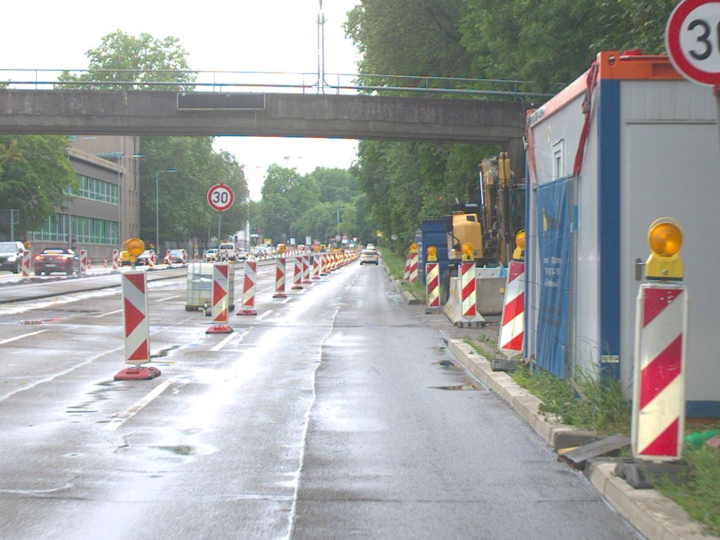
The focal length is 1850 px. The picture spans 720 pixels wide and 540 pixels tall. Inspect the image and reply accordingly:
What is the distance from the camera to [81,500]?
11.1 metres

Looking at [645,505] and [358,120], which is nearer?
[645,505]

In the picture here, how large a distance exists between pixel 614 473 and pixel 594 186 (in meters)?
4.46

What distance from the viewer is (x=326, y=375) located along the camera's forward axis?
861 inches

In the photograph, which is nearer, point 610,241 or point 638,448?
point 638,448

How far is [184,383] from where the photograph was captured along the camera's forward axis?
20556 mm

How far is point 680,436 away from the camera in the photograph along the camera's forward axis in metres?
13.3

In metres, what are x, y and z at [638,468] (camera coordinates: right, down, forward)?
(1.68, 1.18, 11.12)

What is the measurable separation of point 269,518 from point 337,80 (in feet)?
150

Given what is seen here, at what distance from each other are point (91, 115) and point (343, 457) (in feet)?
130

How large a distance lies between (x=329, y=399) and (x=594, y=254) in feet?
13.6

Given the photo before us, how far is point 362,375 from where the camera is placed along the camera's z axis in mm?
22054

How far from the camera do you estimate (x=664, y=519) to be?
9.73 meters

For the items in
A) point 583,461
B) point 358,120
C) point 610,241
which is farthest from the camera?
point 358,120

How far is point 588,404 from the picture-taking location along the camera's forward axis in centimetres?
1517

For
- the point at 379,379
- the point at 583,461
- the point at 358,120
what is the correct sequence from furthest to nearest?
1. the point at 358,120
2. the point at 379,379
3. the point at 583,461

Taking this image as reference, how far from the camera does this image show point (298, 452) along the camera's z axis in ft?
45.1

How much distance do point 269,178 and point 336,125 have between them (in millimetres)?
11135

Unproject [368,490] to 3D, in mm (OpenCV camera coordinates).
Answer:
(55, 1372, 11541)

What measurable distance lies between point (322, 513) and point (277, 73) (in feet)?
138

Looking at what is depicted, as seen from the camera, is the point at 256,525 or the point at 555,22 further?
the point at 555,22

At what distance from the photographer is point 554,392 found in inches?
679

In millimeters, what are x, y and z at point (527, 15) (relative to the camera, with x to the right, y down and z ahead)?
(3310, -4984, 36456)
